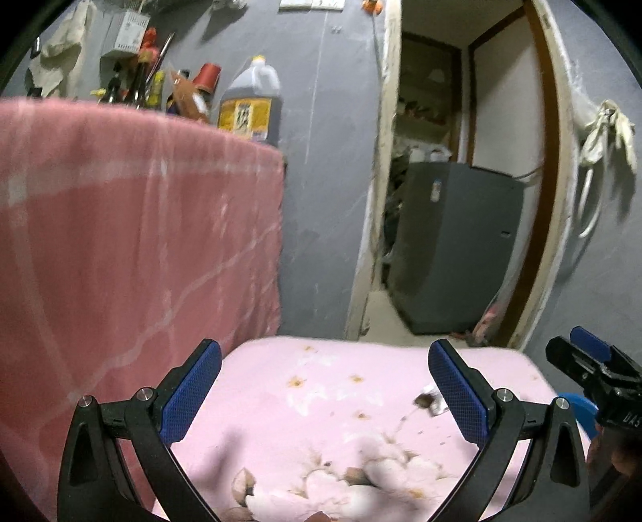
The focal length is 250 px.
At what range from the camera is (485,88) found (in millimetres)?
1072

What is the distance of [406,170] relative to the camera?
1337 mm

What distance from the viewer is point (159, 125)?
10.6 centimetres

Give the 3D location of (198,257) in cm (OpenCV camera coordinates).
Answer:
(-11.0, -1.2, 20.0)

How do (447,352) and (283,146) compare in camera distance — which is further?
(283,146)

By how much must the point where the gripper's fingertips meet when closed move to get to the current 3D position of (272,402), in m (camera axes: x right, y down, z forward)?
(-0.047, 0.090, 0.076)

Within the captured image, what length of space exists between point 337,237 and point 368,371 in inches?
15.79

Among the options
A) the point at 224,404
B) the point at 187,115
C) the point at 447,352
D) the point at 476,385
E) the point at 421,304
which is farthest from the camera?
the point at 421,304

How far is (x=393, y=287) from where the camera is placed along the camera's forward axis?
4.790 feet

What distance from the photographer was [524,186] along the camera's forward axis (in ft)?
2.84

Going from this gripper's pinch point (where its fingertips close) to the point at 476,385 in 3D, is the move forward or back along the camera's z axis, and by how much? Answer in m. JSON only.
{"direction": "back", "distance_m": 0.062}

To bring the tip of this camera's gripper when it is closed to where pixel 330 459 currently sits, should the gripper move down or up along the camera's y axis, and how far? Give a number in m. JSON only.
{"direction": "down", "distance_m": 0.118}

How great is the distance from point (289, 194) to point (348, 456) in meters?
0.54

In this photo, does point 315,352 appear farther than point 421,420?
Yes

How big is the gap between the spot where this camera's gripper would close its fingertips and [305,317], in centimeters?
57.8

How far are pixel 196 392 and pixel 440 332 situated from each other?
1301mm

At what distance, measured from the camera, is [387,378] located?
258 millimetres

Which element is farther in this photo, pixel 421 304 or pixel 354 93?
pixel 421 304

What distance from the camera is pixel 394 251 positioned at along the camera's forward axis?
147.1 cm

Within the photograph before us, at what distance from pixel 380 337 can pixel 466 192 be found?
0.79 meters

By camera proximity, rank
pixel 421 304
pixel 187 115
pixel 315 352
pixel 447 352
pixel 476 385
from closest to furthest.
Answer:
pixel 476 385 → pixel 447 352 → pixel 315 352 → pixel 187 115 → pixel 421 304

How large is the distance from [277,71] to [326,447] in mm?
705

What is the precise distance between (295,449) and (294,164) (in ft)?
1.81

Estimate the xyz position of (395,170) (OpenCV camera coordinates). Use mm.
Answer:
(458, -627, 1417)

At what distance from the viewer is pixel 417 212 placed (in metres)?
1.17

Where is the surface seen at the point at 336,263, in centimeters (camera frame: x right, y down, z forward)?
(3.5, -1.9, 63.9)

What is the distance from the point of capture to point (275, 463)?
0.477ft
